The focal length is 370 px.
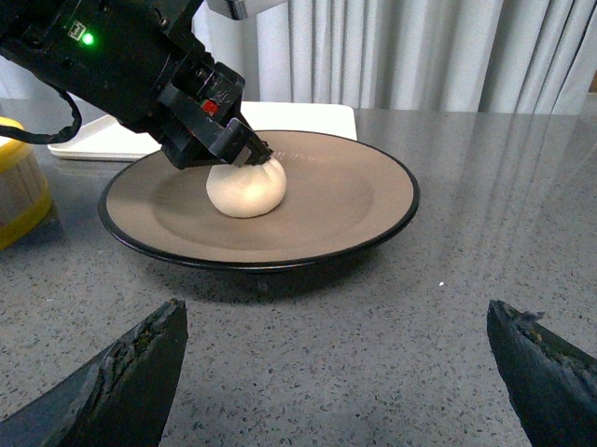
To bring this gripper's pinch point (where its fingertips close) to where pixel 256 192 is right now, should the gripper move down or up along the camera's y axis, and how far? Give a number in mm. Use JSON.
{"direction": "up", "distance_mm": 48}

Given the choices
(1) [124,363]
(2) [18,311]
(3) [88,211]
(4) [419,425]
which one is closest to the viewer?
(1) [124,363]

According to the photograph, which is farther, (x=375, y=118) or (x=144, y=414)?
(x=375, y=118)

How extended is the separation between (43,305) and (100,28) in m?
0.165

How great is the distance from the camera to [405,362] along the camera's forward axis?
0.192 m

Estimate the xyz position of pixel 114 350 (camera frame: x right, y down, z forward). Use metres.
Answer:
(-0.038, 0.025, 0.076)

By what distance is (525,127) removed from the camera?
585 mm

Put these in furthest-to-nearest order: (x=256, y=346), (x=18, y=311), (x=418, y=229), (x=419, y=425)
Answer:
(x=418, y=229) → (x=18, y=311) → (x=256, y=346) → (x=419, y=425)

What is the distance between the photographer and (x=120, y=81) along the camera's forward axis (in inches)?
7.59

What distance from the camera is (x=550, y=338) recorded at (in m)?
0.081

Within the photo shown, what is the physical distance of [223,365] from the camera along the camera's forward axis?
19.0cm

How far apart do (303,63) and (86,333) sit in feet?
1.909

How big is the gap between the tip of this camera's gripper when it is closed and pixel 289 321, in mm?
121

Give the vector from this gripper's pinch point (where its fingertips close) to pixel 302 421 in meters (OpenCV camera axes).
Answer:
(-0.006, 0.064, 0.064)

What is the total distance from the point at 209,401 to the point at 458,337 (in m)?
0.138

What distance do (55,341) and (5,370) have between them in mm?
24

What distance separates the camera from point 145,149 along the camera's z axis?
18.73 inches

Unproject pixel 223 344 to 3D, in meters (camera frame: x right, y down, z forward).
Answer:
(-0.041, 0.063, 0.202)

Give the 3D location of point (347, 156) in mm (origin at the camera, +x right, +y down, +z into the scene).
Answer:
(43, -64, 333)

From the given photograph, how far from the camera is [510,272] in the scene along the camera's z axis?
261 mm

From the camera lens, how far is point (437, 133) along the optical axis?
0.555 metres

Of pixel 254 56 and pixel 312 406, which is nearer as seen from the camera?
pixel 312 406

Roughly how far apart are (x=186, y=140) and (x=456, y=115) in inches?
22.08

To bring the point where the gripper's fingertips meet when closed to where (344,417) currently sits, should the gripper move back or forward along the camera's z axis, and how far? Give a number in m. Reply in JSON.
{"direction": "forward", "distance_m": 0.066}

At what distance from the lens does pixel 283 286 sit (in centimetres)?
24.3

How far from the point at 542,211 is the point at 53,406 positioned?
1.279ft

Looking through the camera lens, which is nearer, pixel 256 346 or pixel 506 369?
pixel 506 369
